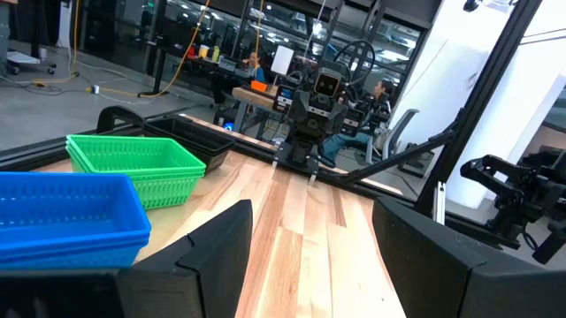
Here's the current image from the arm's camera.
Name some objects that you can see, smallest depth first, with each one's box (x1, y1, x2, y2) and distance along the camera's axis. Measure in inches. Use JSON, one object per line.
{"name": "blue plastic basket", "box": [0, 172, 150, 269], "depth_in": 11.9}
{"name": "green plastic basket", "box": [66, 136, 205, 209], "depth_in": 15.2}
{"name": "wooden workbench", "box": [137, 152, 404, 318], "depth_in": 17.9}
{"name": "black plastic basket", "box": [144, 118, 234, 174], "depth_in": 25.1}
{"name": "wooden workbench", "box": [232, 86, 282, 132], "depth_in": 87.2}
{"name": "white monitor", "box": [271, 45, 294, 75], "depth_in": 120.6}

